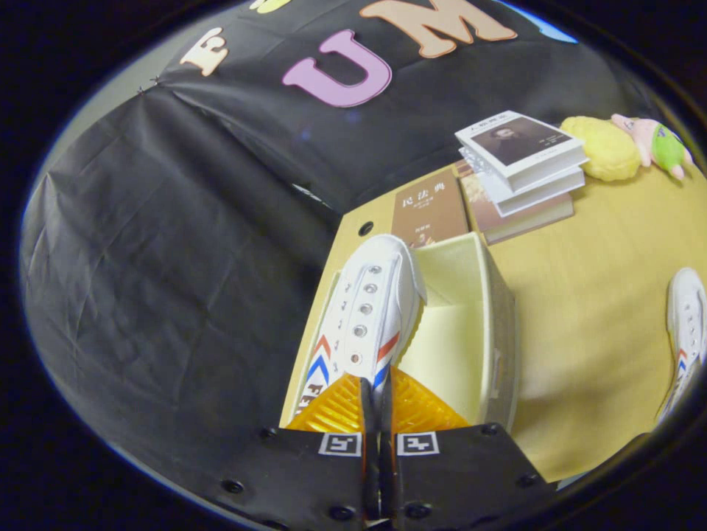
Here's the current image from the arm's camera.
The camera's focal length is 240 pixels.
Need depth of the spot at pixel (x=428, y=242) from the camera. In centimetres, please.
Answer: approximately 43.0 centimetres
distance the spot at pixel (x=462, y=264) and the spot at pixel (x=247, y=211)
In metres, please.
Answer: approximately 0.817 metres
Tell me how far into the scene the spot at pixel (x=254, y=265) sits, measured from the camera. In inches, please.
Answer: approximately 31.1 inches
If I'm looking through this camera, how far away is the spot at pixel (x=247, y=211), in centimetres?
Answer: approximately 82.3 centimetres
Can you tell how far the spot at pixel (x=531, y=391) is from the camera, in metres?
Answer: approximately 0.196 metres
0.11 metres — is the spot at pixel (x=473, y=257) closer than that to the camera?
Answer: no
